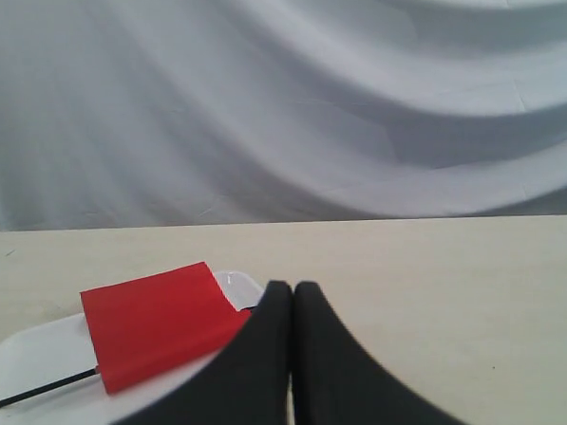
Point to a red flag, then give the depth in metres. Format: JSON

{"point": [154, 321], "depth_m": 0.47}

